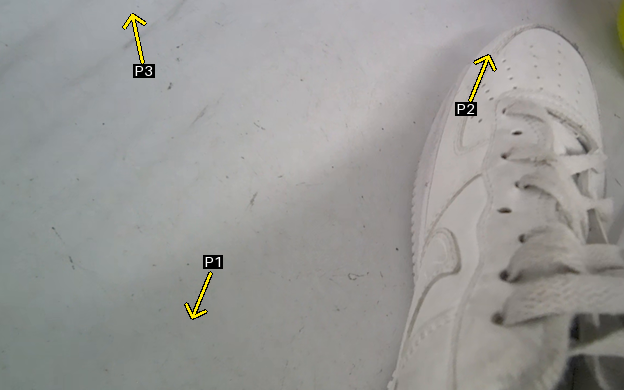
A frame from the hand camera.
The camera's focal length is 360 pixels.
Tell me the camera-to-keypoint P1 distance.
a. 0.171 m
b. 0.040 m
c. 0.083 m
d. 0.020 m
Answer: a
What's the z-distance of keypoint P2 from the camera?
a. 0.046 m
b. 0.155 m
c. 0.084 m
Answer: b
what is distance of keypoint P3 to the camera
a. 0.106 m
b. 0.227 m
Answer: b
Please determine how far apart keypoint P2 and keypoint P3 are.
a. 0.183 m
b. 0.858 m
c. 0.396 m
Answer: a
